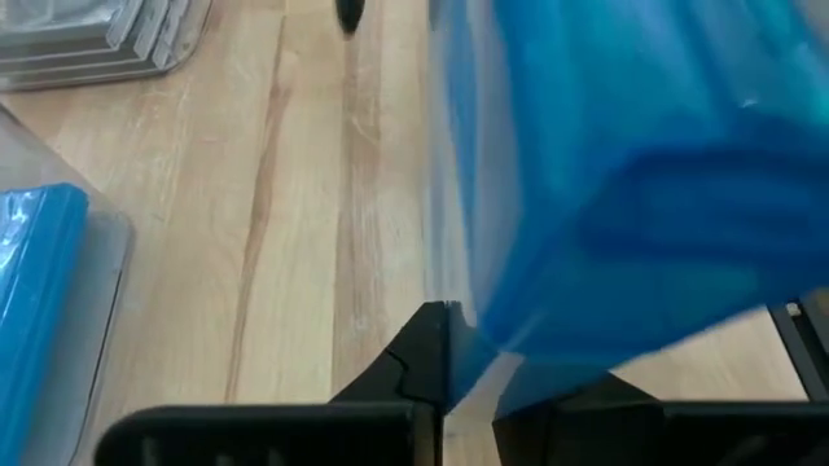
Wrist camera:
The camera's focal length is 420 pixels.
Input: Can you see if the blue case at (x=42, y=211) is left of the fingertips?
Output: Yep
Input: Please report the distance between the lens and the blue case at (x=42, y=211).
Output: 20.0 cm
